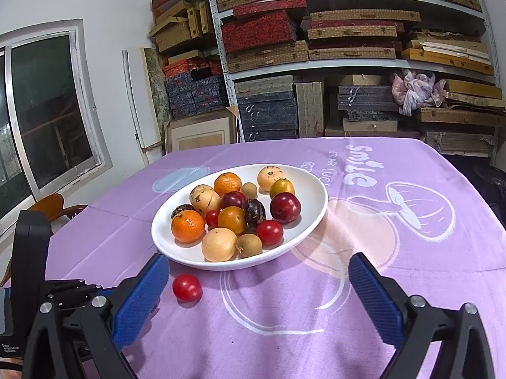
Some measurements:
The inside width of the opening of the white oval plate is 25 cm.
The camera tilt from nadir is 64 degrees.
